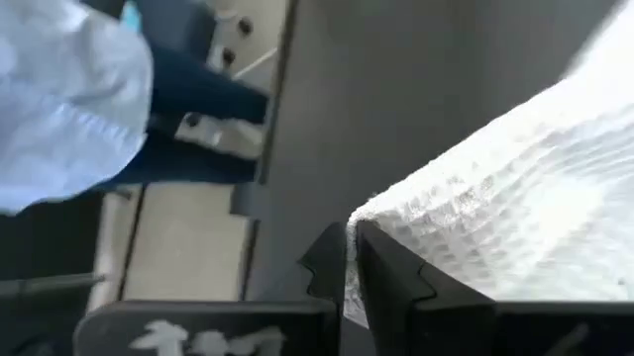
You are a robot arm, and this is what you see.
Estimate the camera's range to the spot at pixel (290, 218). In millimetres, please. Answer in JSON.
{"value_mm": 216}
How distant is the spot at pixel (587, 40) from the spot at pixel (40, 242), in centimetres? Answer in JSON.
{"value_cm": 267.8}
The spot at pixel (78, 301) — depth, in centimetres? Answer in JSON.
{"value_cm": 215.2}
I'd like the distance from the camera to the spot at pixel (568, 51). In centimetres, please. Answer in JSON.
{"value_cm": 14.6}
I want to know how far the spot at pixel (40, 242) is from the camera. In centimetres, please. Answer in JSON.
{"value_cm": 200.1}
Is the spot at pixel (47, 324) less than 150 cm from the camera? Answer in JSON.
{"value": false}
